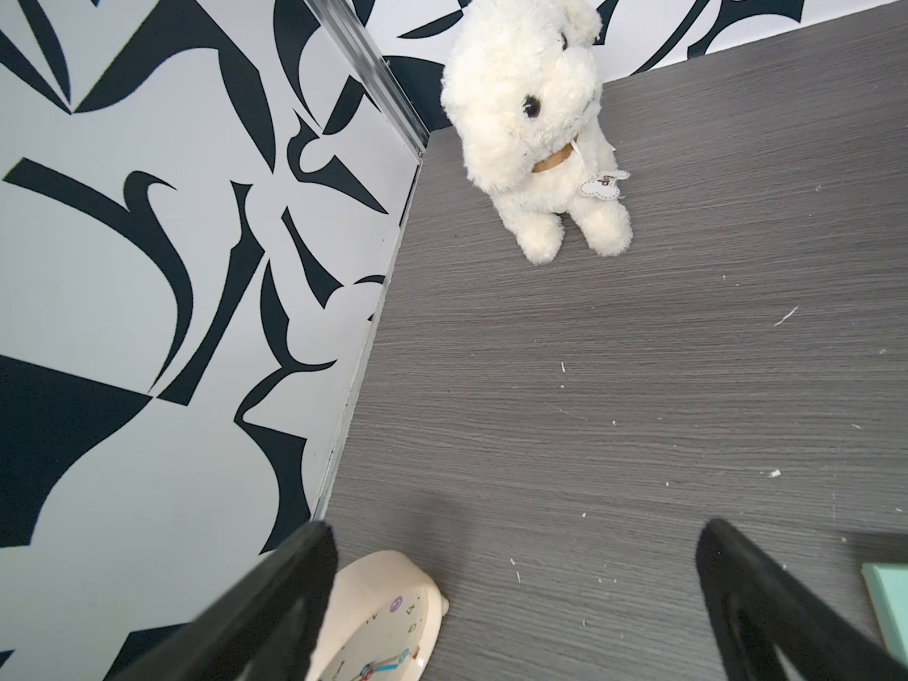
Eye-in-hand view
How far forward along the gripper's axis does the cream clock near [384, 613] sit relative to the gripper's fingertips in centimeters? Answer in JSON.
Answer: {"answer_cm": 8.4}
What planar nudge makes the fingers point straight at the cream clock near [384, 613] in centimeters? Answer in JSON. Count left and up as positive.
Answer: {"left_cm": 8.3, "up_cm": -18.7}
